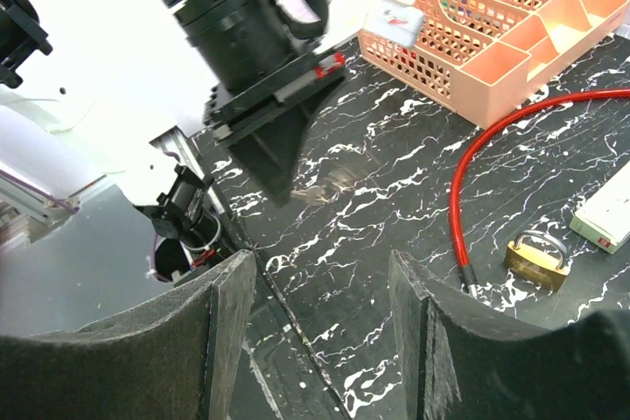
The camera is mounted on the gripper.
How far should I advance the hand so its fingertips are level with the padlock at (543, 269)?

135 mm.

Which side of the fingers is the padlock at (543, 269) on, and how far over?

Right 235 mm.

